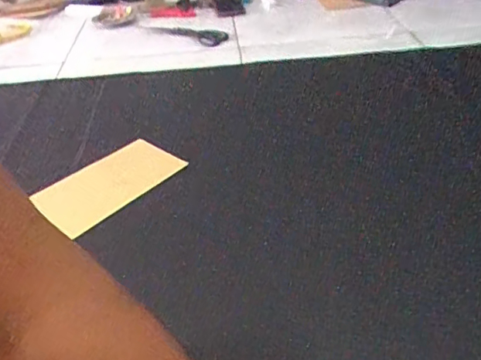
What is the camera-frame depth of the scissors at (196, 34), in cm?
119.8
